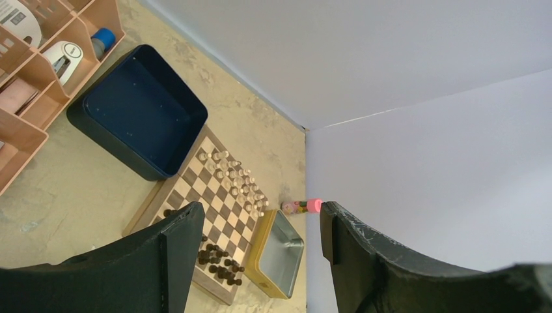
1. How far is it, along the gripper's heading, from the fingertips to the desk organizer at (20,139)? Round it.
16 cm.
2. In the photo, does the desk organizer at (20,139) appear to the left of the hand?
yes
